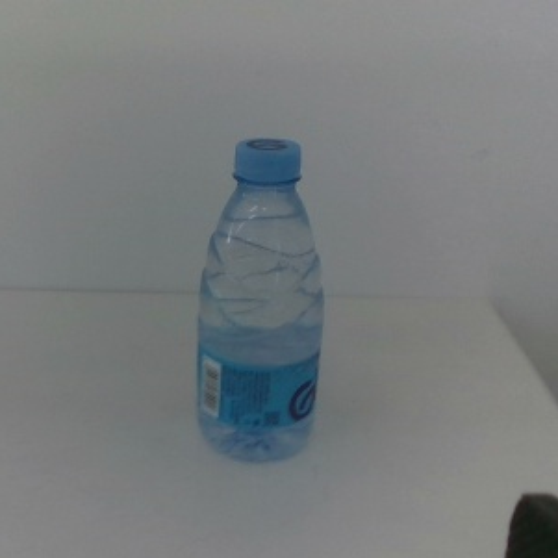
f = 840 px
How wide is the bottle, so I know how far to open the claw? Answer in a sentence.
Side to side, the width of the bottle is about 6.3 centimeters.
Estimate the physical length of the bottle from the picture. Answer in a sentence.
Along its longest axis, the bottle measures 16.6 centimeters.
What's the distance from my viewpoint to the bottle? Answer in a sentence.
Seen from the camera, the bottle lies at a depth of 40.6 centimeters.
